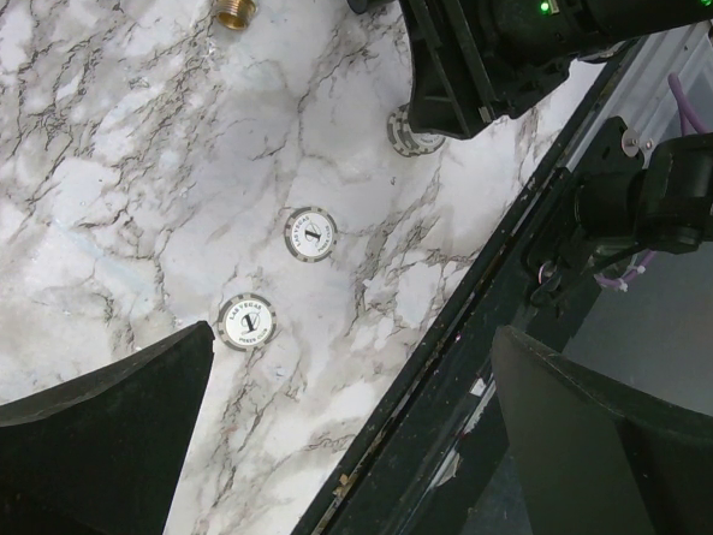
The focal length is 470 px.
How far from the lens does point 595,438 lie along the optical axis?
8.1 centimetres

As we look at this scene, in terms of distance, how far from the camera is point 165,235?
0.987 ft

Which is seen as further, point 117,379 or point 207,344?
point 207,344

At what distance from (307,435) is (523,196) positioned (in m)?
0.288

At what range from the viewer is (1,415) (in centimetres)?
8.1

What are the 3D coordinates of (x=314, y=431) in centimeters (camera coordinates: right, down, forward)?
(-3.2, 12.4, 35.6)

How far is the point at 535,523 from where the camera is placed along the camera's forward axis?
4.33 inches

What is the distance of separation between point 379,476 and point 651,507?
0.351 meters

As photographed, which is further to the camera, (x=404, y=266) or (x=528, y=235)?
(x=528, y=235)

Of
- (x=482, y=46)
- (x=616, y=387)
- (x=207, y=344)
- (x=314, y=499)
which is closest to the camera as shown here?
(x=616, y=387)

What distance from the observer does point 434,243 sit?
39.6cm

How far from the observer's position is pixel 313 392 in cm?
35.3

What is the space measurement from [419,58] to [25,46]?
217 mm

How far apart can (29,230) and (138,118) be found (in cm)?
8.9

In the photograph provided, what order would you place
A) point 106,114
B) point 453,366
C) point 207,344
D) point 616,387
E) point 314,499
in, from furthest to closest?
point 453,366 → point 314,499 → point 106,114 → point 207,344 → point 616,387

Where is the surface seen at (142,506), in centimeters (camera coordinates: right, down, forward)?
(-4.8, 5.4, 10.6)

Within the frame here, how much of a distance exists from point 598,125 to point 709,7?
0.355 meters

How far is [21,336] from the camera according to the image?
10.62 inches

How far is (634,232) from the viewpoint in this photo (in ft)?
1.300

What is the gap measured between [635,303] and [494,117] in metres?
0.388

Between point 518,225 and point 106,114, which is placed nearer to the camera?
point 106,114

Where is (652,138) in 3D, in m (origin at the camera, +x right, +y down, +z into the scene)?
(0.335, -0.146, 0.521)

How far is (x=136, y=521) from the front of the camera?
0.103m
